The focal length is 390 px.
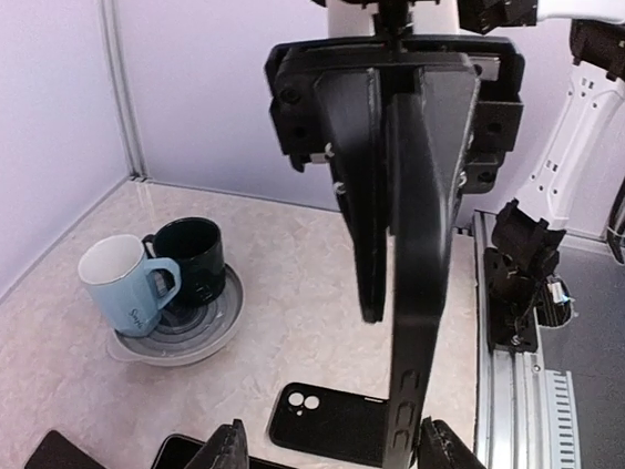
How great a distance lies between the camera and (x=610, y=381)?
1.242ft

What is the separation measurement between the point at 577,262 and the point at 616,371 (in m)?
0.229

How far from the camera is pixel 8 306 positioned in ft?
1.608

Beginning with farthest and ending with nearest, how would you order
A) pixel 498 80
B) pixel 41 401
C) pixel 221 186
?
pixel 221 186 > pixel 41 401 > pixel 498 80

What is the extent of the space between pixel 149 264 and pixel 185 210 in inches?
11.85

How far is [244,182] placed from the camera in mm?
808

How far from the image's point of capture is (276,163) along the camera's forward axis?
0.755 meters

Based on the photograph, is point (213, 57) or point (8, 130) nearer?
point (8, 130)

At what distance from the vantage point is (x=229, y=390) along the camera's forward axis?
40.7 cm

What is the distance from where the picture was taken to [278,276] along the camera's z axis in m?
0.555

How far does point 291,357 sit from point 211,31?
562 mm

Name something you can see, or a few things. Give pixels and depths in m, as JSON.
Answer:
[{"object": "light blue mug", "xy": [126, 281], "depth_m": 0.383}, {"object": "case", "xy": [342, 426], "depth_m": 0.370}, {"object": "round grey coaster", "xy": [198, 330], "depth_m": 0.462}, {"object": "dark mug", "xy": [191, 261], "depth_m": 0.438}]

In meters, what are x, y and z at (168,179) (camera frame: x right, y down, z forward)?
(-0.334, -0.130, 0.867)

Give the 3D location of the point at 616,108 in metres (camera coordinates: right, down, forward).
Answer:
(0.322, -0.139, 0.314)

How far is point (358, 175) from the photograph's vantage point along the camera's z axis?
0.366 ft

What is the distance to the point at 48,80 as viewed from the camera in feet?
1.785

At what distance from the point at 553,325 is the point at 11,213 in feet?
2.823

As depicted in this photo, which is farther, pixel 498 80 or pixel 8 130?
pixel 8 130
